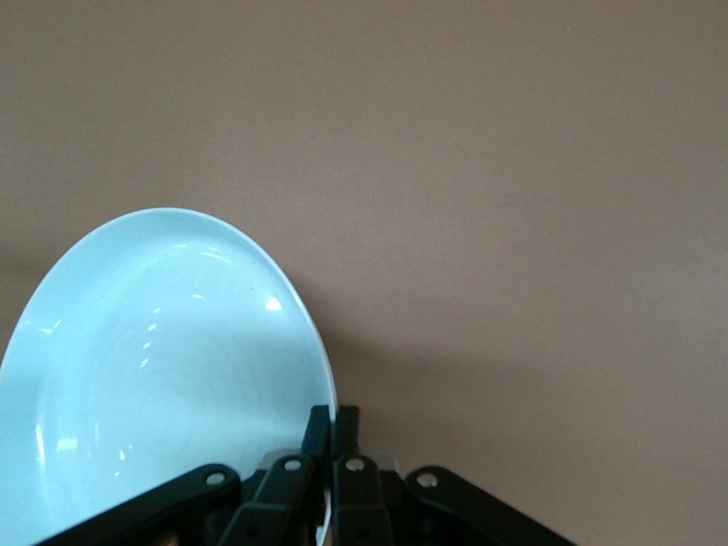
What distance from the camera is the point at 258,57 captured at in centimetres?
28.8

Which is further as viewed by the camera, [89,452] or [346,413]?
[89,452]

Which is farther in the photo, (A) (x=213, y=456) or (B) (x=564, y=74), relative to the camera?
(B) (x=564, y=74)

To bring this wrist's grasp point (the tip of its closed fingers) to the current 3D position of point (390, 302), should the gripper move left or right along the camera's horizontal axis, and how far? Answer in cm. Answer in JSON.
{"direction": "right", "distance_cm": 2.6}

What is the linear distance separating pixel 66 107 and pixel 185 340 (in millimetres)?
211

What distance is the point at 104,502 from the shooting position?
17.6 centimetres

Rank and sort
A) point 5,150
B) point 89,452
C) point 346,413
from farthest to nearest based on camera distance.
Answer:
point 5,150 > point 89,452 > point 346,413

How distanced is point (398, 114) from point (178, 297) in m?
0.19

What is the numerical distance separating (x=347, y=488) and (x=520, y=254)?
22.2 centimetres

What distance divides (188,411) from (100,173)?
0.19 meters

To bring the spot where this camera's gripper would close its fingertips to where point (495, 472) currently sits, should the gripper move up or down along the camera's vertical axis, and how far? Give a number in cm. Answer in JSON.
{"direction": "down", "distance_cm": 7.0}

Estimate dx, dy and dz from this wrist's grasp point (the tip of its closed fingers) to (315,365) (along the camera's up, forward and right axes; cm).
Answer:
(2.5, 0.2, -0.8)

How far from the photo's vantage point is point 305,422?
0.16m

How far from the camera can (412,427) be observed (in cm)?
28.6

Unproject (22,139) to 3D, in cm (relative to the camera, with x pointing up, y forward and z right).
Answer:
(8.8, 28.2, -22.3)

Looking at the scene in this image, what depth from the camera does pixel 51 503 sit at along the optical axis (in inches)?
6.94

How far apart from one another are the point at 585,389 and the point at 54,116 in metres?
0.39

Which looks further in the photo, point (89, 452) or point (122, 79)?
point (122, 79)

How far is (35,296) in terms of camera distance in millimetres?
175

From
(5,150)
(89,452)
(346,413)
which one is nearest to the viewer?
(346,413)

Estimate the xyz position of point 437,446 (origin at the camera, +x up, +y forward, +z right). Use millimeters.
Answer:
(-112, 286, 46)

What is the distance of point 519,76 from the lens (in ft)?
0.96

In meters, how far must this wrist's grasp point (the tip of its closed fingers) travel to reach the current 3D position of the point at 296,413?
0.02

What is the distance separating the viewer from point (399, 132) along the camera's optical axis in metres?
0.29

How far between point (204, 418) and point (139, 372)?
35mm

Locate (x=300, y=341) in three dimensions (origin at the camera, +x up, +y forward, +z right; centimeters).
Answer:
(-2.6, 16.8, -2.5)

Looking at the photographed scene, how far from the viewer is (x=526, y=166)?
292 mm
